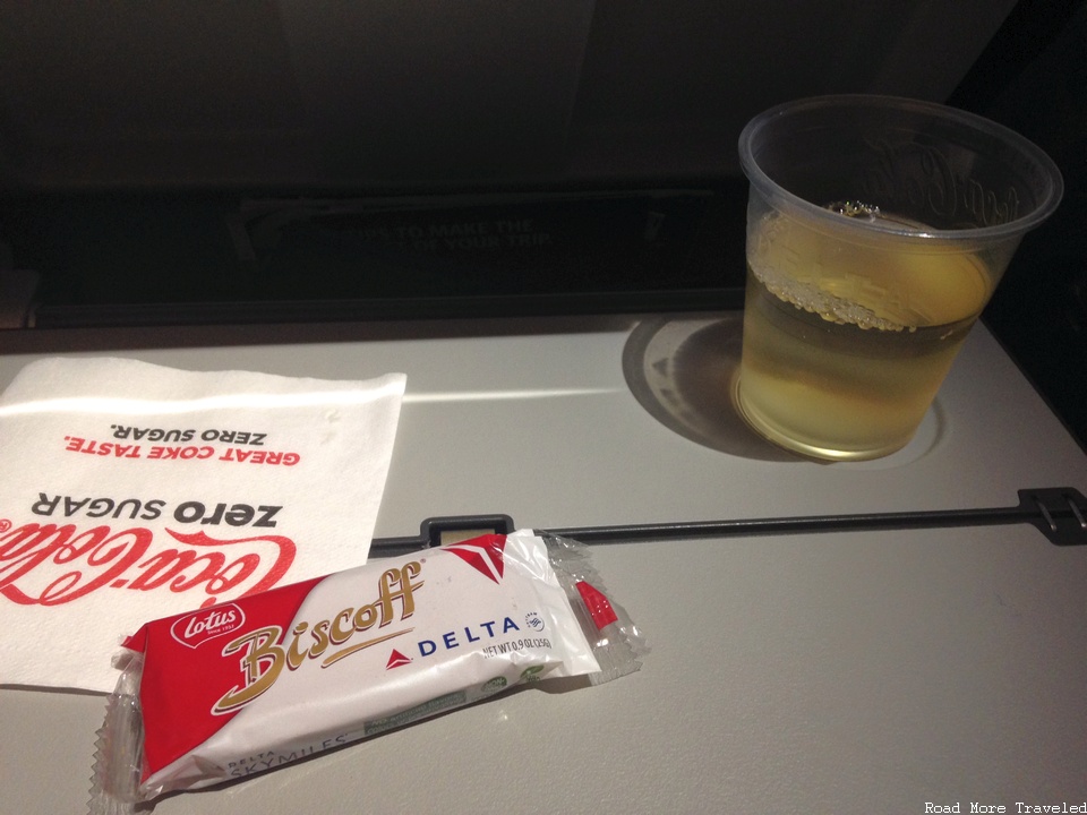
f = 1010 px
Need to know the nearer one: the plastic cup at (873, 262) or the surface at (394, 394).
That's the plastic cup at (873, 262).
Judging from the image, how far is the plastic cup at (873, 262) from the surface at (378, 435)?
I get 12.8 centimeters.
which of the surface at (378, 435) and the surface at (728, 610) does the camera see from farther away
It would be the surface at (378, 435).
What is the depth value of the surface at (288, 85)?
Looks like 28.1 centimeters.
